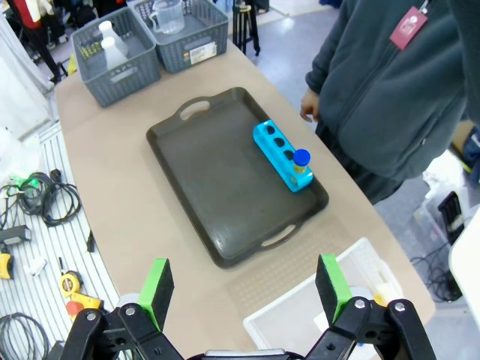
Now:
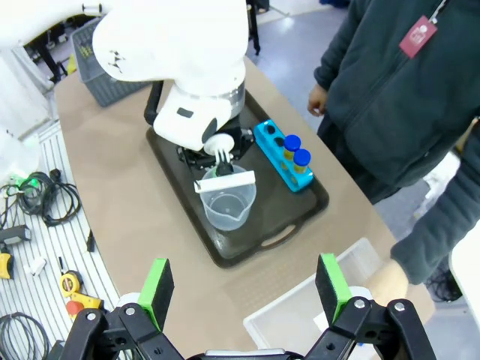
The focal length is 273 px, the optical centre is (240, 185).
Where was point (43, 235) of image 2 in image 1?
[43, 235]
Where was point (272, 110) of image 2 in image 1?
[272, 110]
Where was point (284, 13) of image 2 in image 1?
[284, 14]
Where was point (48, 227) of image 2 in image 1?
[48, 227]
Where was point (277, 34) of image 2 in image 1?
[276, 35]
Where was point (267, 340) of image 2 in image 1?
[267, 341]
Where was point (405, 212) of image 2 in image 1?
[405, 212]
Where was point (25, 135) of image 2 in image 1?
[26, 135]
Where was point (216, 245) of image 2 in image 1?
[216, 245]
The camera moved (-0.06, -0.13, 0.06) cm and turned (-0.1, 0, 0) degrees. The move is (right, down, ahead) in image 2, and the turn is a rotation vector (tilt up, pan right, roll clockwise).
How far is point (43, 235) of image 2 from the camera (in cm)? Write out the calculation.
Match in image 1: (43, 235)
Lens distortion: too large to triangulate
Estimated depth ~ 69.2 cm
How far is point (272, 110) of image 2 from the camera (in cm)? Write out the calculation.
Match in image 1: (272, 110)
Lens distortion: small
Corrected for the turn = (272, 110) rotated by (0.1, 0, 0) degrees = (272, 109)
Parallax in y = 109 - 110 = -1 px, too small to triangulate
Estimated depth ~ 69.8 cm
